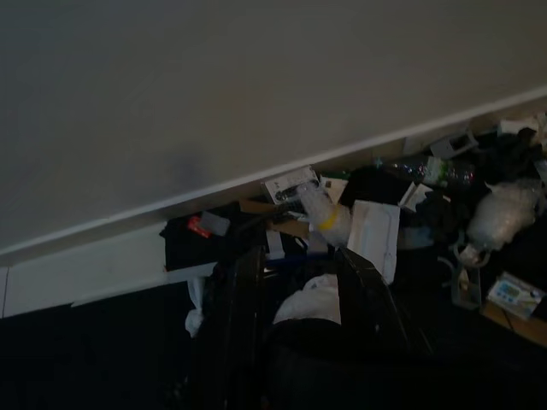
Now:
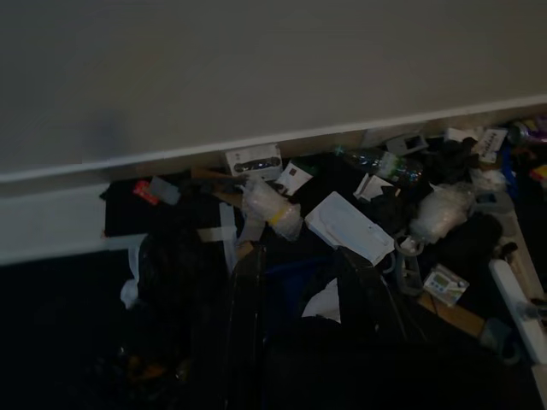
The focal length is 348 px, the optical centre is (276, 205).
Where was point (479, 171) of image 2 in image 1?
[545, 163]
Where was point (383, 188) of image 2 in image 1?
[427, 195]
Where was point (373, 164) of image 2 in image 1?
[418, 172]
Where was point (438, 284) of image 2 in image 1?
[505, 295]
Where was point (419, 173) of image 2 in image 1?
[470, 175]
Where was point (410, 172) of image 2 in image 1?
[461, 175]
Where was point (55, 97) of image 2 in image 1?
[106, 155]
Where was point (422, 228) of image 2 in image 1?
[481, 234]
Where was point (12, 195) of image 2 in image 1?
[92, 241]
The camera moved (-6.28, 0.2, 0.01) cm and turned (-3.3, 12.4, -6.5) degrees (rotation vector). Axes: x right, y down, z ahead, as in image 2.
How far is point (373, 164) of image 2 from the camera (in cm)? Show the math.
In image 1: (418, 172)
Lens distortion: small
Without the rotation = (418, 172) rotated by (3.3, -12.4, 6.5) degrees = (340, 166)
Disparity in x = 340 - 373 = -33 px
Pixels from centre = 340 - 276 = 64 px
Depth = (focal length * move right - pixels from centre * move ahead) / disparity = (348 * (-6.28) - 64 * 0.01) / (-33) = (-2185.44 - 0.64) / (-33) = -2186.08 / (-33) = 66.2 cm
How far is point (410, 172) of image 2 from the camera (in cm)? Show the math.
In image 1: (461, 175)
Lens distortion: small
Without the rotation = (461, 175) rotated by (3.3, -12.4, 6.5) degrees = (377, 174)
Disparity in x = 377 - 410 = -33 px
Pixels from centre = 377 - 276 = 101 px
Depth = (focal length * move right - pixels from centre * move ahead) / disparity = (348 * (-6.28) - 101 * 0.01) / (-33) = (-2185.44 - 1.01) / (-33) = -2186.45 / (-33) = 66.3 cm
